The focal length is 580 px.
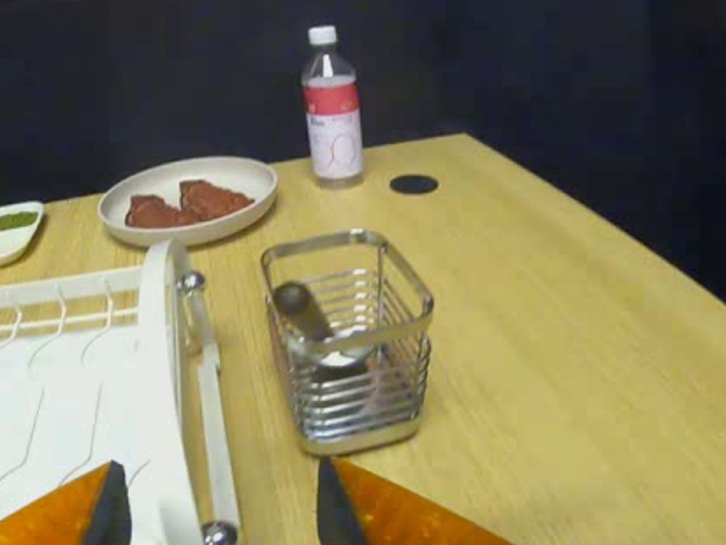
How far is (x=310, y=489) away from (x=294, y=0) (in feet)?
2.040

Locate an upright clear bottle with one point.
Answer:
(331, 108)

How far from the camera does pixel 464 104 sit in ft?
2.517

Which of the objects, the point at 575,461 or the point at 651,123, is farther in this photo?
the point at 651,123

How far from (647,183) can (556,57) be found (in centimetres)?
30.2

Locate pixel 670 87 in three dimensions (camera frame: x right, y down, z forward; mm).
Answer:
(516, -316, 788)

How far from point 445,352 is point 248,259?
0.199m

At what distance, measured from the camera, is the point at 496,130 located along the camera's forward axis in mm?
802

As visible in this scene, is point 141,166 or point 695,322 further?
point 141,166

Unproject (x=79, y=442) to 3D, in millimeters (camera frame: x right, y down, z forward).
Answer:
(-153, 114, 285)

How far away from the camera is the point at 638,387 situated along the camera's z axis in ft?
1.081

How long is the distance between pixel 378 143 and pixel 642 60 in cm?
46.3

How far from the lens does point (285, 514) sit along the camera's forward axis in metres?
0.255

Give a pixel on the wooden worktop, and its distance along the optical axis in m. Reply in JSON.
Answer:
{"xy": [616, 424], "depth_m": 0.303}

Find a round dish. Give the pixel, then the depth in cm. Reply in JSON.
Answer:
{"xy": [188, 201], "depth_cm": 56.4}

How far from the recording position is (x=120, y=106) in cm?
64.6

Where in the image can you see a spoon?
[315, 322]

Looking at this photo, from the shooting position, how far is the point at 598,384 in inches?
13.27

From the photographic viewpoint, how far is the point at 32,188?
26.54 inches

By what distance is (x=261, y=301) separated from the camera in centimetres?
42.6
